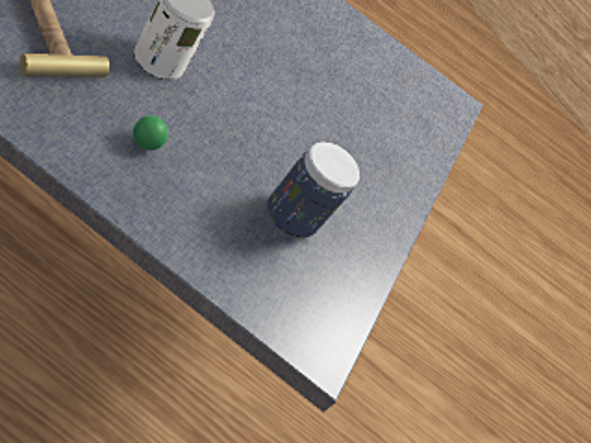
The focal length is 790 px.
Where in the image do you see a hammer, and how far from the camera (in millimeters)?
[43, 12], 982 millimeters

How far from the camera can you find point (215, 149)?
1027 millimetres

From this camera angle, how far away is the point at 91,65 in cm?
96.8

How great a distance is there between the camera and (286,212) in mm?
975

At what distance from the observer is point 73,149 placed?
903mm

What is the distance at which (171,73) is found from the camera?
1046 mm

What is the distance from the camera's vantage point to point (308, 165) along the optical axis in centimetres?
93.7

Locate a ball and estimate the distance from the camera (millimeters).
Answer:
[150, 132], 932 millimeters

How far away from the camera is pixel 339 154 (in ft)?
3.17

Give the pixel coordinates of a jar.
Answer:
(314,189)

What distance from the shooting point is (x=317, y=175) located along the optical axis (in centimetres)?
92.9
